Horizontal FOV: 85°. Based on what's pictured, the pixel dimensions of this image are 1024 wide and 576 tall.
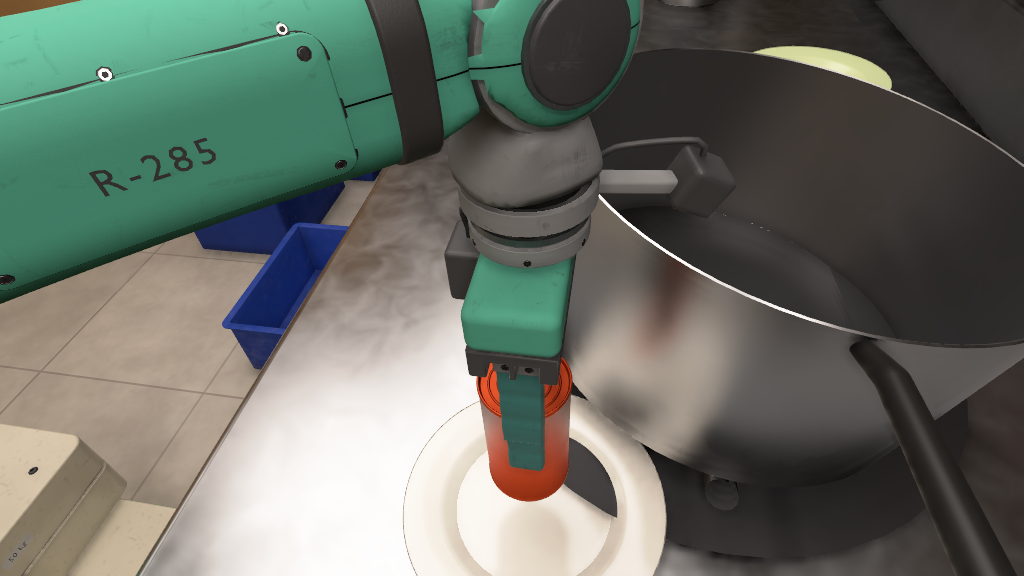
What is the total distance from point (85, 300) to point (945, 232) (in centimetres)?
253.8

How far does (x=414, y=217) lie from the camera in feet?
2.827

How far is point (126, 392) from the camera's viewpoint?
1.765 m

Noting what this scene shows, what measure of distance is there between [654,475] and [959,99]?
1.012 metres

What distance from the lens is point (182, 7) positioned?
153 millimetres

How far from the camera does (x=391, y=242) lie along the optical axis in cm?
82.0

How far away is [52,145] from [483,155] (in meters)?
0.143

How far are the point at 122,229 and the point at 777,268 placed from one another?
0.716 m

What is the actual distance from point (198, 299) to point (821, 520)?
6.975ft

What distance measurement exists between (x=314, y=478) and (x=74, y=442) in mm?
940

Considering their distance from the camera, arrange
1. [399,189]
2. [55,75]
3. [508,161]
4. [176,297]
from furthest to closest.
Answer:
[176,297] → [399,189] → [508,161] → [55,75]

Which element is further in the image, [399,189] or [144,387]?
[144,387]

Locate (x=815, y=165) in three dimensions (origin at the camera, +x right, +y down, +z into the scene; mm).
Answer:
(379, -153, 696)

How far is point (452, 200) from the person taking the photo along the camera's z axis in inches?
35.04

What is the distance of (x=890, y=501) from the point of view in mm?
507

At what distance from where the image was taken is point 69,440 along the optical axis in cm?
116.1

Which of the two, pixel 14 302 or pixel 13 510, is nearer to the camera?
pixel 13 510

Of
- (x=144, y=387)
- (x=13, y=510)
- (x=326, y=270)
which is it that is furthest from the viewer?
(x=144, y=387)

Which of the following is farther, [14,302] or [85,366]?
[14,302]

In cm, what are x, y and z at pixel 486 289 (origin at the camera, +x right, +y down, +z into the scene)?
(-1.2, 0.1, 26.5)

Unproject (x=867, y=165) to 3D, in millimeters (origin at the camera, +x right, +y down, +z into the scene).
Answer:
(419, -144, 656)

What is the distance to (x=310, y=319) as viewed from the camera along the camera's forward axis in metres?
0.715

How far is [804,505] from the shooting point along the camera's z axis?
50.7cm
